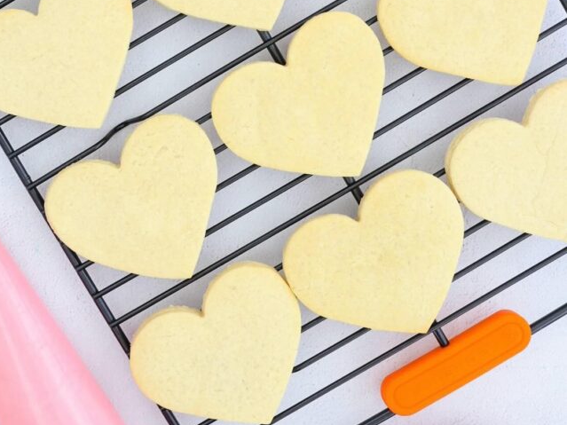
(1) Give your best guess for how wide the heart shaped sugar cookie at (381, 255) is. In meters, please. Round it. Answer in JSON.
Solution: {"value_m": 0.07}
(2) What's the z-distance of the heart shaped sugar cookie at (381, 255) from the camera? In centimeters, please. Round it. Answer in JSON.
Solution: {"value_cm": 58}
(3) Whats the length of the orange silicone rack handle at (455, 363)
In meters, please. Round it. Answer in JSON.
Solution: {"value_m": 0.07}
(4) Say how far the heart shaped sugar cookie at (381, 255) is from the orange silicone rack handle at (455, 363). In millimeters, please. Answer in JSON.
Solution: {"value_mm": 57}
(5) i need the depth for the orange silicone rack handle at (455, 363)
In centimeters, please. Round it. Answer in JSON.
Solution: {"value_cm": 59}
